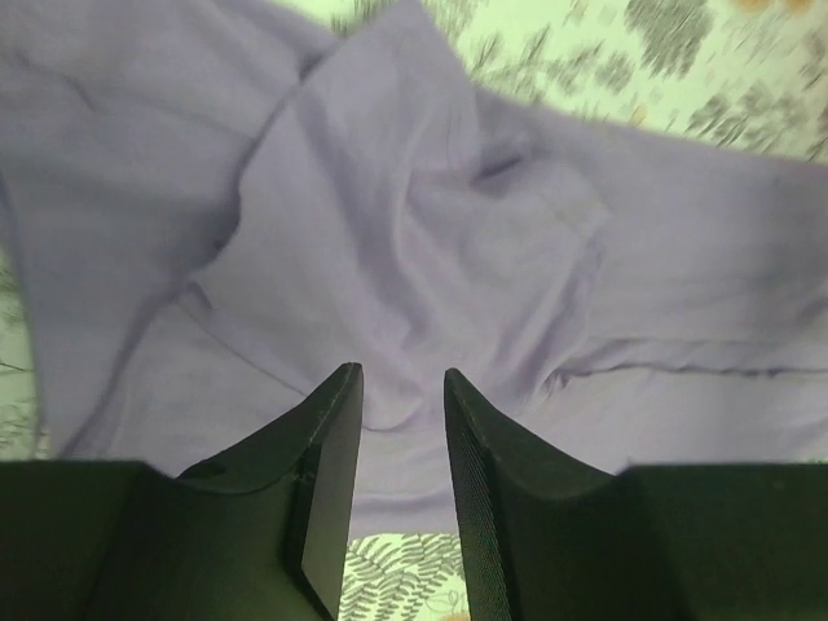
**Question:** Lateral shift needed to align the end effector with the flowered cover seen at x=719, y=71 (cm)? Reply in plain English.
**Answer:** 17.4 centimeters right, roughly.

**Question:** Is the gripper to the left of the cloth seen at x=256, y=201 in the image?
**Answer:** no

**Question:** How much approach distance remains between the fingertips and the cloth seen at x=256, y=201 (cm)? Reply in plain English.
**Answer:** About 7.8 centimeters along the axis.

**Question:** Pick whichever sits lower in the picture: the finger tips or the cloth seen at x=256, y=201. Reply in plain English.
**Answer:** In the picture, the finger tips appear lower than the cloth seen at x=256, y=201.

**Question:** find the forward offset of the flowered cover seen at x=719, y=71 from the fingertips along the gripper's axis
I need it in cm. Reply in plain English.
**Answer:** 19.8 centimeters.

